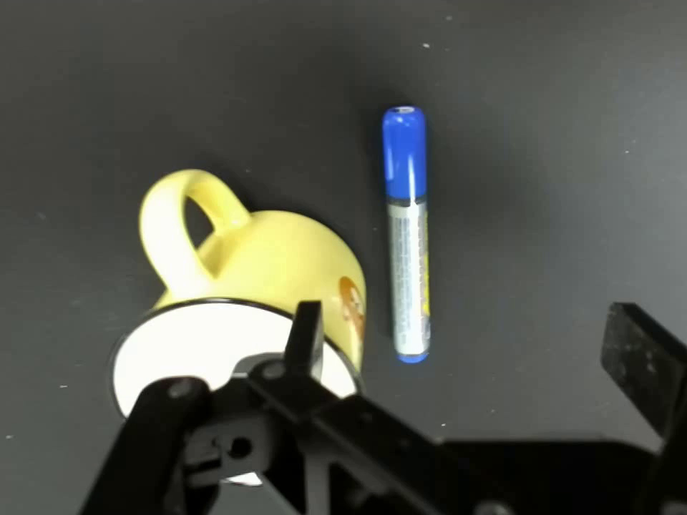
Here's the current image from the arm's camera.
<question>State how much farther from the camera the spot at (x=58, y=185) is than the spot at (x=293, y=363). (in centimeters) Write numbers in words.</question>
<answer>Fourteen centimetres</answer>
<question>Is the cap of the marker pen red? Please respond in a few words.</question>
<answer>No, the cap is blue.</answer>
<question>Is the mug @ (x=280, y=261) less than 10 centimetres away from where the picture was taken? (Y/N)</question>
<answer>N</answer>
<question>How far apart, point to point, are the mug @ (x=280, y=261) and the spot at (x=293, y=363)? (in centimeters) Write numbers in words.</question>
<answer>Nine centimetres</answer>
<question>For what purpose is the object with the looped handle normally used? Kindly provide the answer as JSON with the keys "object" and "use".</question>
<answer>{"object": "mug", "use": "holding beverages for drinking"}</answer>
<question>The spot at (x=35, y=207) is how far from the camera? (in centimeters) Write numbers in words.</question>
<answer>Twenty-seven centimetres</answer>
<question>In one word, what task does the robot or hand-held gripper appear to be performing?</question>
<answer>Grasping</answer>
